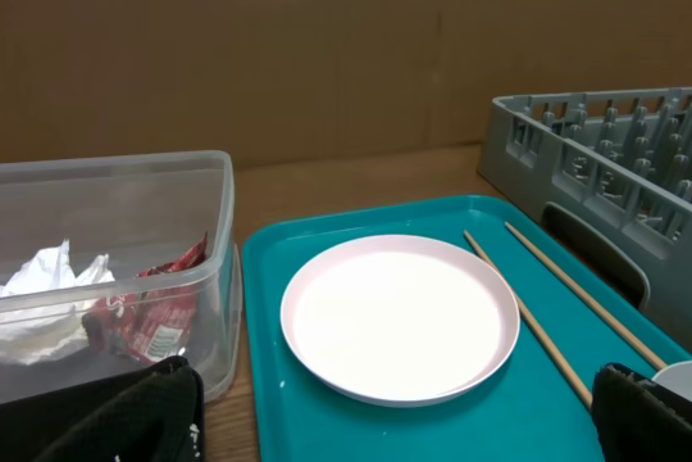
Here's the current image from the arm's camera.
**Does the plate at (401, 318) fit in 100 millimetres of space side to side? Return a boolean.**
false

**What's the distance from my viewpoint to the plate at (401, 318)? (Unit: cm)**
about 34.0 centimetres

